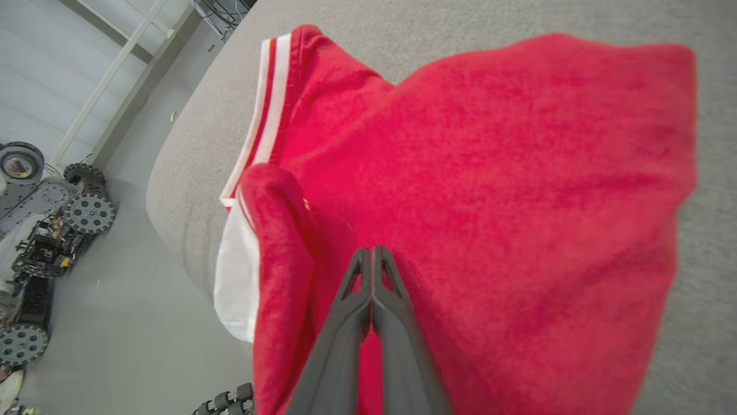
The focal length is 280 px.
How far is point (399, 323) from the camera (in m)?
0.070
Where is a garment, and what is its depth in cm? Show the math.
Pixel: (489, 189)
Opposite edges: (241, 219), (676, 222)
Size in pixels = sqrt((676 - 241)**2 + (222 - 219)**2) = 435 px
Actual size ~ 14.9 cm
Depth = focal length * actual size / size in pixels = 280 * 14.9 / 435 = 9.6 cm
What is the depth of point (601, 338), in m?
0.084
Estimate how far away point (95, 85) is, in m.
1.716
